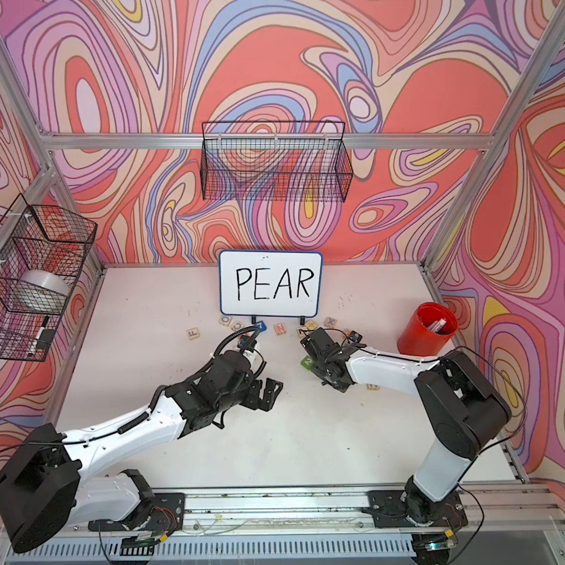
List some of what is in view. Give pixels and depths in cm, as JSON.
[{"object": "whiteboard with PEAR text", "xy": [263, 283], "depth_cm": 102.4}]
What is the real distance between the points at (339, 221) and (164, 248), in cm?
60.7
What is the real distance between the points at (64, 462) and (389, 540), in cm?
66.7
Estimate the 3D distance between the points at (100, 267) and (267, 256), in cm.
63.6
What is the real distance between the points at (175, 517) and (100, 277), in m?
0.816
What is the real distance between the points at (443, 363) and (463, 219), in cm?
74.8
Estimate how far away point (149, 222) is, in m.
1.130
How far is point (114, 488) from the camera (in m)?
0.584
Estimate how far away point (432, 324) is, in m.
0.954
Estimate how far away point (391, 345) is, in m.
1.020
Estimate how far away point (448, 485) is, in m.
0.592
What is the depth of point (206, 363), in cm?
65.0
